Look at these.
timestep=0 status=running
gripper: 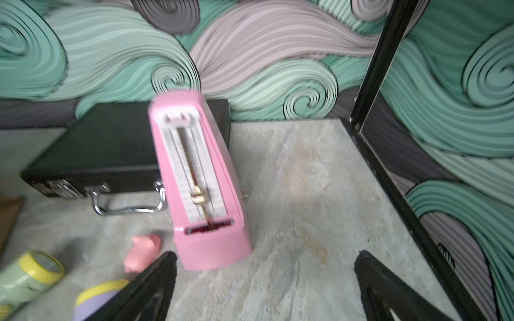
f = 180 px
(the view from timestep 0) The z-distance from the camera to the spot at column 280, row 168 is 35.8 cm.
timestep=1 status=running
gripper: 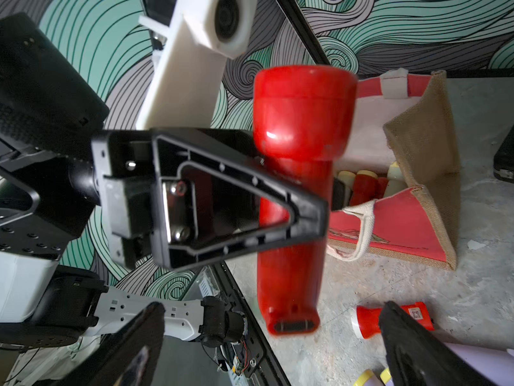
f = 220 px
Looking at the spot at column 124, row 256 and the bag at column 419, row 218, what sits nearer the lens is the spot at column 124, row 256.
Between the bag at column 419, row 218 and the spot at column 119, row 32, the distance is 65.8 cm.
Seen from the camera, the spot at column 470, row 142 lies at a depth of 39.4 cm.
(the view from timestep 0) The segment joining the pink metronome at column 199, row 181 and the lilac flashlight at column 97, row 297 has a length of 15.9 cm.
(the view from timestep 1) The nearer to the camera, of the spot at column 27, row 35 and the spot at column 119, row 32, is the spot at column 27, row 35.
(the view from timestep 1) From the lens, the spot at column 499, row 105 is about 38.8 cm away.
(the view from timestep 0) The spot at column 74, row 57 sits 40.2 cm from the camera.
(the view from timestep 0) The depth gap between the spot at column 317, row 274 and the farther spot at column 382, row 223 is 5.6 cm.
